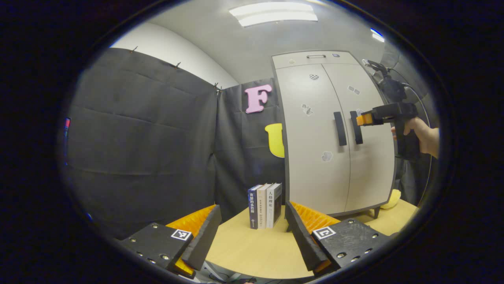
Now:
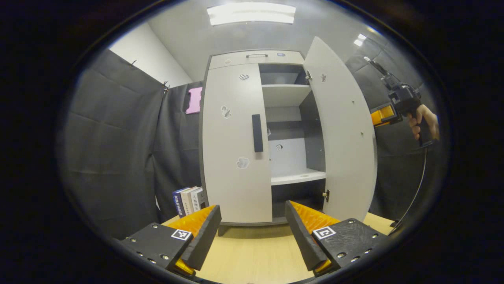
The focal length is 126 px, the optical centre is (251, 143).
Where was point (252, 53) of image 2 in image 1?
[311, 54]
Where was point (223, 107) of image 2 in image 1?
[303, 105]
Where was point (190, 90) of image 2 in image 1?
[246, 91]
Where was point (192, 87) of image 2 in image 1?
[247, 87]
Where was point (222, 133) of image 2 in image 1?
[306, 130]
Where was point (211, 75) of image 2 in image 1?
[280, 75]
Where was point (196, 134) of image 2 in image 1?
[260, 132]
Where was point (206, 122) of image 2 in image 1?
[288, 120]
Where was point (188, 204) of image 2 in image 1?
[262, 201]
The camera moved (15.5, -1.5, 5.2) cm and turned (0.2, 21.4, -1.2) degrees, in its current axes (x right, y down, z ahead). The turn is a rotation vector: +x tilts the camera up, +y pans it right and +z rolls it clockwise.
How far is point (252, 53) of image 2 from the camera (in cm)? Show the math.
Match in image 1: (311, 54)
Lens distortion: too large to triangulate
Depth by eye ≈ 54.3 cm
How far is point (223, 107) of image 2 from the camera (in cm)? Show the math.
Match in image 1: (303, 105)
Lens distortion: too large to triangulate
Depth by eye ≈ 50.2 cm
